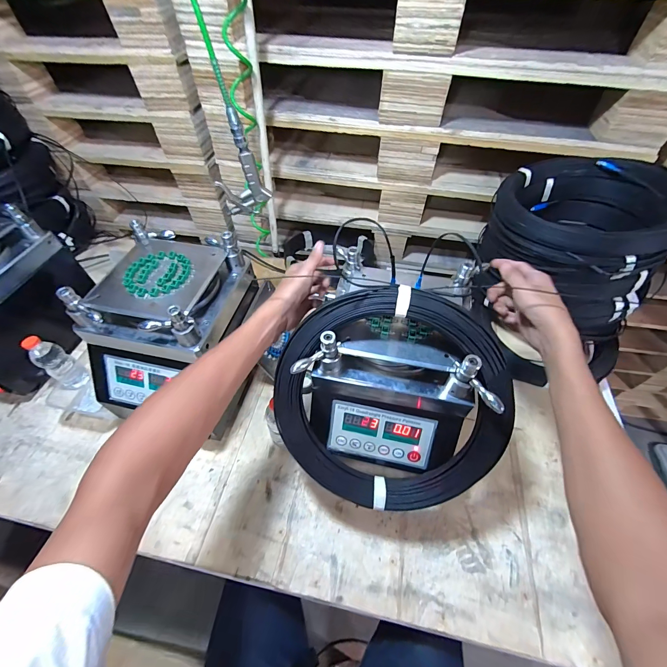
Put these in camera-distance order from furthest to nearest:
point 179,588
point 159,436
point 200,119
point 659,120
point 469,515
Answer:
point 179,588 → point 200,119 → point 659,120 → point 469,515 → point 159,436

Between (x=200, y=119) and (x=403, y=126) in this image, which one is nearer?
(x=403, y=126)

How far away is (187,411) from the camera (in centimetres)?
32.4

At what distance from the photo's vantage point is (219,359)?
14.55 inches

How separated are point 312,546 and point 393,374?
12.67 inches

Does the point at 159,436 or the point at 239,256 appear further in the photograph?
the point at 239,256

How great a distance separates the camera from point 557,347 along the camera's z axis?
370mm

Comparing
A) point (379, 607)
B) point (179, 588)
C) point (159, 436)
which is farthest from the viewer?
point (179, 588)

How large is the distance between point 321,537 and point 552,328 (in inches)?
18.44

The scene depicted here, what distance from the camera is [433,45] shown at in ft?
1.964

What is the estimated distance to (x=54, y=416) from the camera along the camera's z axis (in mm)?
648

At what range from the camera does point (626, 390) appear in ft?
4.053

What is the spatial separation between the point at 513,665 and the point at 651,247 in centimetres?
125.5

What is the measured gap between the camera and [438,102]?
26.33 inches

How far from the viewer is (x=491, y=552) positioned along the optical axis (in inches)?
19.83

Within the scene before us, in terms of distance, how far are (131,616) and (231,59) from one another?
165.5 centimetres

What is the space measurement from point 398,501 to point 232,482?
1.016ft

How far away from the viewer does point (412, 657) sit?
0.473 metres

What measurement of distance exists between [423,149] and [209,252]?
0.556m

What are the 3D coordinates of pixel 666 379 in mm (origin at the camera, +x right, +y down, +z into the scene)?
(1237, 172, 1166)

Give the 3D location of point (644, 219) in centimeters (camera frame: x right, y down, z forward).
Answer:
(64.3, -23.7, 64.9)

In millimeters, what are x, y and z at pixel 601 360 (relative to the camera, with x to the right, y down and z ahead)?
(589, 60, 690)

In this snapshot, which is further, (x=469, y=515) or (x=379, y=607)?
(x=469, y=515)
